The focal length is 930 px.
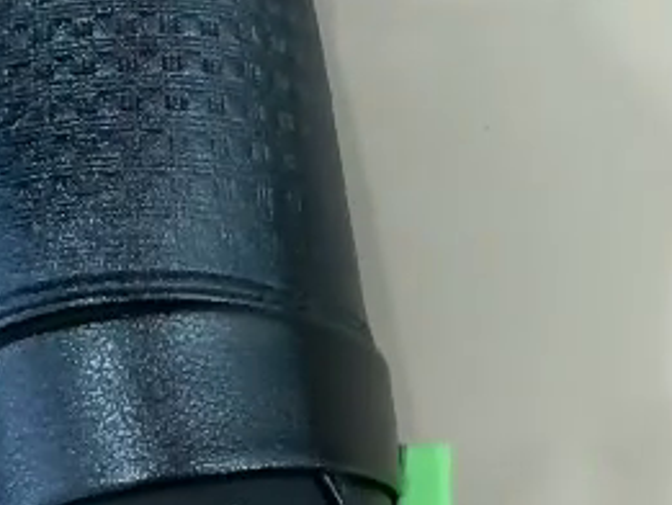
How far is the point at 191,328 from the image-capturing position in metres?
0.117

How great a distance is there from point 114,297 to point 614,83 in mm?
117

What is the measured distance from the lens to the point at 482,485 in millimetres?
212

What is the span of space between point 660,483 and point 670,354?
0.114ft

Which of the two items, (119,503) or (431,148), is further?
(431,148)

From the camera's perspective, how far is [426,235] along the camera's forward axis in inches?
7.63

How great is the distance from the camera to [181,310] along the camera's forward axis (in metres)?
0.117

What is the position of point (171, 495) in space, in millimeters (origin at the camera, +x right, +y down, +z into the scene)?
(-19, 28, 106)

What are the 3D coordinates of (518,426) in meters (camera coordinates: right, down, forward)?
(0.041, 0.040, 0.208)

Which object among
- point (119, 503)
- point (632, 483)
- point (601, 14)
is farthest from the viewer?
point (632, 483)

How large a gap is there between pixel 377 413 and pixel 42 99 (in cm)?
6.2

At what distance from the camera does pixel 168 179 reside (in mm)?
121

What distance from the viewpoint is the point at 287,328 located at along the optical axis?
0.398 ft

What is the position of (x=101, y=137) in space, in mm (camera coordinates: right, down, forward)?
(-31, -15, 120)

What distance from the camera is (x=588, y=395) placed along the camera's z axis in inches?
8.12

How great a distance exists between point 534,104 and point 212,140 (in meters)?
0.085

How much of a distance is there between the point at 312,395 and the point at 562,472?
0.376 ft

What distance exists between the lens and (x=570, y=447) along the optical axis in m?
0.210

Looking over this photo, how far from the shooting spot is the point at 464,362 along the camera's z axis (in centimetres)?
20.2

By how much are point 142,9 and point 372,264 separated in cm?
8.6

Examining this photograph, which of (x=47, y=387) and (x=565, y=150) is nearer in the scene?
(x=47, y=387)

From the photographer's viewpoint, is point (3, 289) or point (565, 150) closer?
point (3, 289)

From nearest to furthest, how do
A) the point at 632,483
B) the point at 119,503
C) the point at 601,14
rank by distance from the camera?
the point at 119,503 < the point at 601,14 < the point at 632,483
